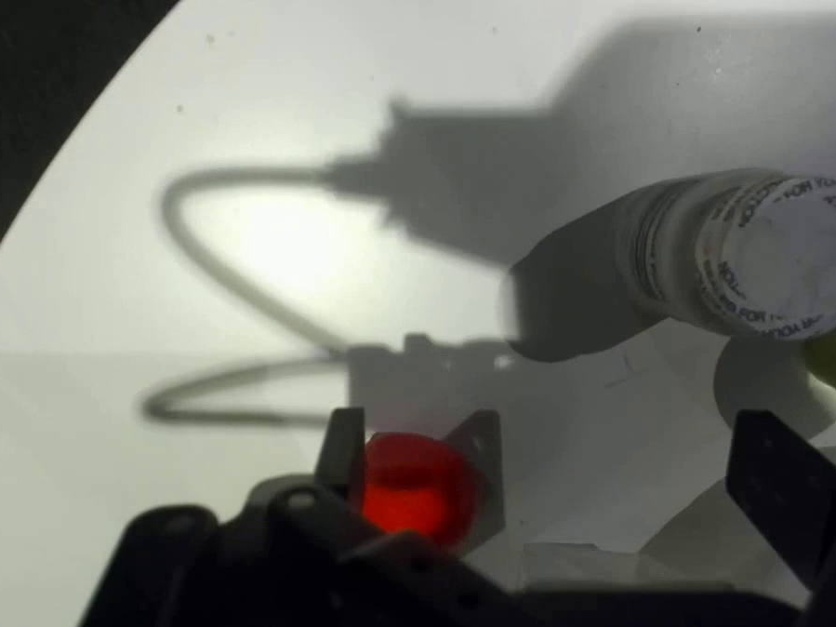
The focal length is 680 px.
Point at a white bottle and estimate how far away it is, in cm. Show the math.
Pixel: (747, 243)
Endpoints: (738, 334), (752, 169)
Size in the image = √((752 - 738)² + (334 - 169)²) = 166 px
True size ≈ 4.2 cm
Distance from the camera = focal length × true size / size in the image = 680 × 4.2 / 166 = 17.2 cm
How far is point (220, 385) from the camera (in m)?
0.252
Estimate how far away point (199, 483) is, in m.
0.259
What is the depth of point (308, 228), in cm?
24.3
